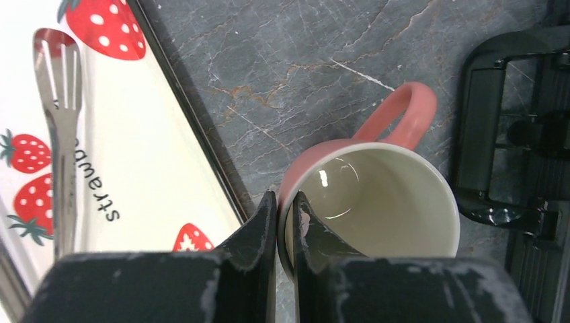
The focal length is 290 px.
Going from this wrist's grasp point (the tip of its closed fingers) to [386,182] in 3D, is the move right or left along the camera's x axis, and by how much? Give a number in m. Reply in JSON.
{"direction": "right", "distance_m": 0.060}

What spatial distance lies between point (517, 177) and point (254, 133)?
21.7 cm

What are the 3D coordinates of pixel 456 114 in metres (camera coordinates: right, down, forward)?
(0.134, -0.039, 0.231)

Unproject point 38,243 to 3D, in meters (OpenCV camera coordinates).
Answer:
(-0.212, 0.069, 0.243)

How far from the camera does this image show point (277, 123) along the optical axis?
233 millimetres

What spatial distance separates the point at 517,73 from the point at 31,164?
0.399 m

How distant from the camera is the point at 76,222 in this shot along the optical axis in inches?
9.48

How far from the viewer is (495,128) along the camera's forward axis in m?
0.208

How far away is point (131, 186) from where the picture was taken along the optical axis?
237 millimetres

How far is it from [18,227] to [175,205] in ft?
0.445

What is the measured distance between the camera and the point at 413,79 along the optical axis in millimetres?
229

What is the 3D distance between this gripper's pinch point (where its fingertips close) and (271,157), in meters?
0.091

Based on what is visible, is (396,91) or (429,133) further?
(429,133)

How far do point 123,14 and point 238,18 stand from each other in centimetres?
8.8

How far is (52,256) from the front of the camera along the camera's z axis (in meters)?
0.244

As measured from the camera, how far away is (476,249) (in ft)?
0.800

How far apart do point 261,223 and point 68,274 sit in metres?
0.069

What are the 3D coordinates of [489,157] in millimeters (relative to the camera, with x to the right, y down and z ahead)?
(146, -4, 210)

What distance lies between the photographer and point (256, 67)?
229mm

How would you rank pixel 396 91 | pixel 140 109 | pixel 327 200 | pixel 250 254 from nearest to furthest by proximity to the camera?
pixel 250 254
pixel 396 91
pixel 327 200
pixel 140 109

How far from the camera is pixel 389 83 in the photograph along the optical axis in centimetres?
22.9

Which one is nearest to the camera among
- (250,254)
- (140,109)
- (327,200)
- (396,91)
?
(250,254)

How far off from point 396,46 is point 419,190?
13.2 centimetres

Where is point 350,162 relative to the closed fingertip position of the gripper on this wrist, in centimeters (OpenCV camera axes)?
(4.4, -1.8, 5.3)

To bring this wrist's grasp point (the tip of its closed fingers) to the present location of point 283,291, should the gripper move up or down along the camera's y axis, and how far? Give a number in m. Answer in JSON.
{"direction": "down", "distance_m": 0.028}

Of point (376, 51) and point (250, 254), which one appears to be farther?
point (376, 51)
